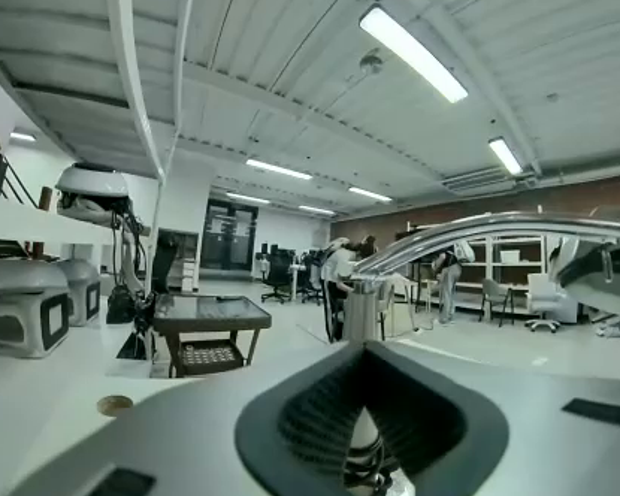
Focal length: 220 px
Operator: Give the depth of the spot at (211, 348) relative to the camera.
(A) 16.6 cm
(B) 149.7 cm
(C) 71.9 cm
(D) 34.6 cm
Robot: B
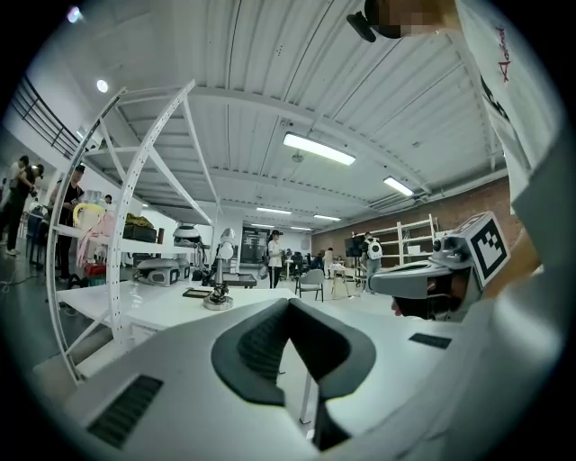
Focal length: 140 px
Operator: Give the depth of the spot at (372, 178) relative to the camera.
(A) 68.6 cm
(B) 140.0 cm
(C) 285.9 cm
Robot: C
